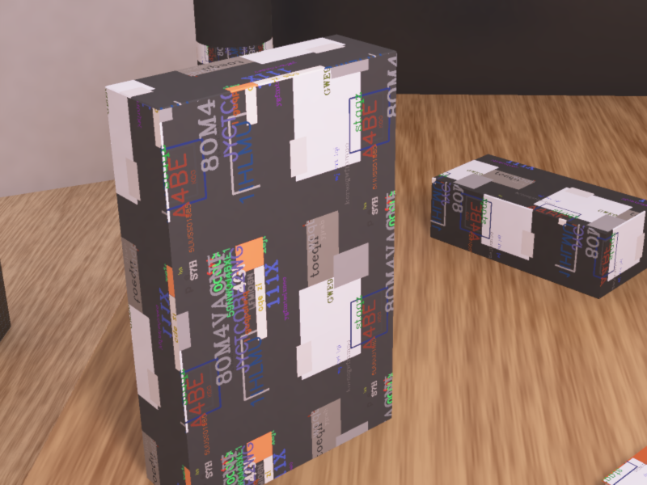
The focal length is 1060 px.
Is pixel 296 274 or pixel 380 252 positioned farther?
pixel 380 252

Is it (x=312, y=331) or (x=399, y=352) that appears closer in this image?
(x=312, y=331)

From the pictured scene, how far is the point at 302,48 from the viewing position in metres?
0.69

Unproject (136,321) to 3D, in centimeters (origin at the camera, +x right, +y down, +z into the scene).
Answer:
(-11.9, 5.0, 67.5)

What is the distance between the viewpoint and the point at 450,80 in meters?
1.52

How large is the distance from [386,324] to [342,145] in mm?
150

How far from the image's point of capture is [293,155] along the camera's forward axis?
0.65 metres

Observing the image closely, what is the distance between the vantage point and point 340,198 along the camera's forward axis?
0.69m

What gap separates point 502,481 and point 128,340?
0.35 meters

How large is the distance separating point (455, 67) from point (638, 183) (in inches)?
15.39

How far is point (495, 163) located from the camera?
1090 millimetres

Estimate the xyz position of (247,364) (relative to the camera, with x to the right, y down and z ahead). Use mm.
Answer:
(-49, 79, 680)

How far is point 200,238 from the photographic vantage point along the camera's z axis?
62.2cm

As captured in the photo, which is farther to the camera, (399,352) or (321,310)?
(399,352)

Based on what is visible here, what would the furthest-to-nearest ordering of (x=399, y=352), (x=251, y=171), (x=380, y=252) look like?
(x=399, y=352)
(x=380, y=252)
(x=251, y=171)

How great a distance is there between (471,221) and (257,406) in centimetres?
41.0

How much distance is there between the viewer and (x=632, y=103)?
147.7 cm

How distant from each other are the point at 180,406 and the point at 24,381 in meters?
1.82

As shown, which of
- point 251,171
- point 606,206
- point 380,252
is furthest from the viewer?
point 606,206

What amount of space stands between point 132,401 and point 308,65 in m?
0.32

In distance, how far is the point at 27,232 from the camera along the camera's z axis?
3.11 meters

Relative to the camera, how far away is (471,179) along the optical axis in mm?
1051

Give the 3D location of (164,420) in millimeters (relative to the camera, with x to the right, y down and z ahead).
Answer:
(-103, 115, 685)
